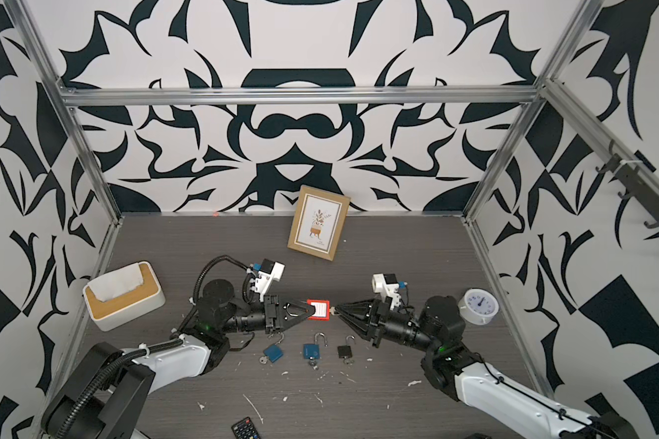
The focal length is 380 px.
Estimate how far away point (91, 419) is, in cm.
44.5
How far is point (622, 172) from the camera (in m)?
0.70
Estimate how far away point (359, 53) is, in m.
0.89
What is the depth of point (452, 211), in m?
1.29
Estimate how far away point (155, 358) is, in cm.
53.2
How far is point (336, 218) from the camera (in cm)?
106.7
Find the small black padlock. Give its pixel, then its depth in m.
(345, 351), 0.937 m
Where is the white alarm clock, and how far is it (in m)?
(477, 305), 1.000 m
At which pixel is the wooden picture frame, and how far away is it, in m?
(319, 218), 1.090 m
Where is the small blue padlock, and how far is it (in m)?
(311, 351), 0.932 m
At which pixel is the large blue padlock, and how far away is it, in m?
(274, 352), 0.938 m
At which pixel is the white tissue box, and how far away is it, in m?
(120, 297), 0.975 m
